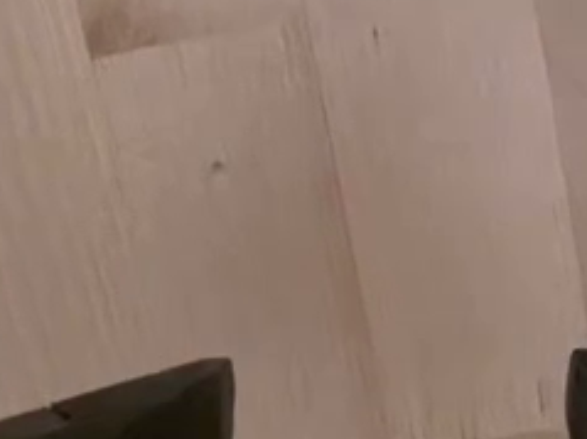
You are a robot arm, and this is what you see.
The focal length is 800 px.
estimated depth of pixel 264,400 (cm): 17
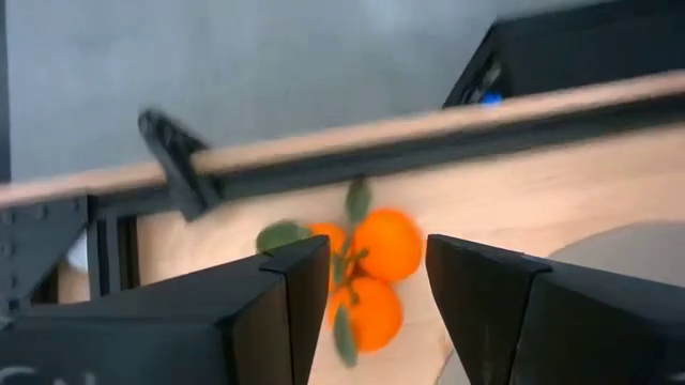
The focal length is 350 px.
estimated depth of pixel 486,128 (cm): 26
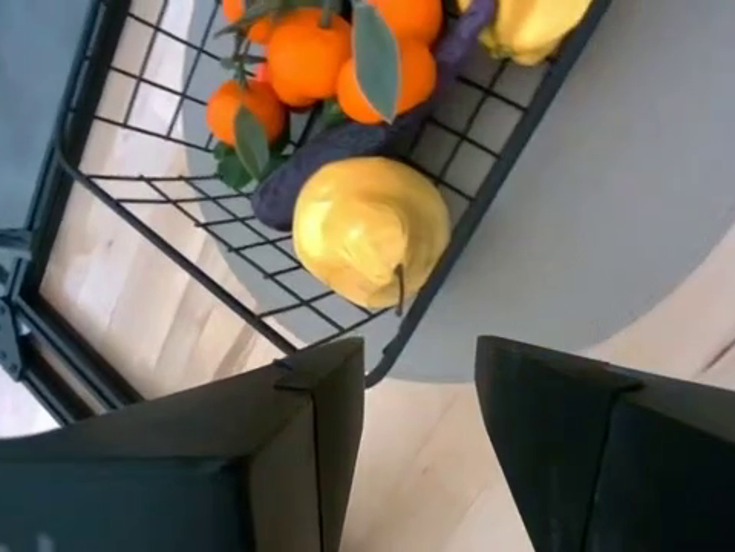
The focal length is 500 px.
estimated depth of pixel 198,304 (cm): 40
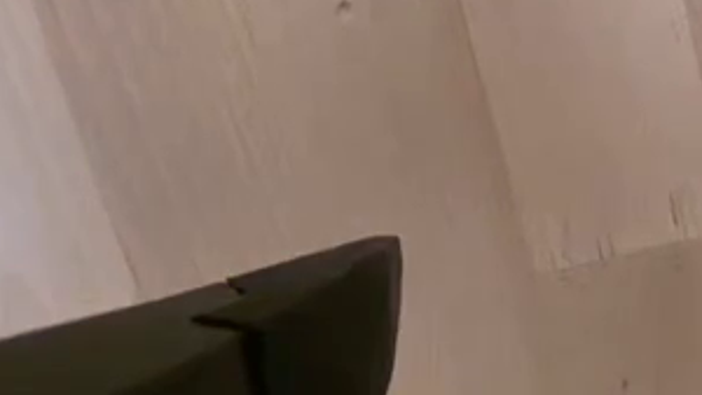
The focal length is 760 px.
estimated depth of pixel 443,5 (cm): 16
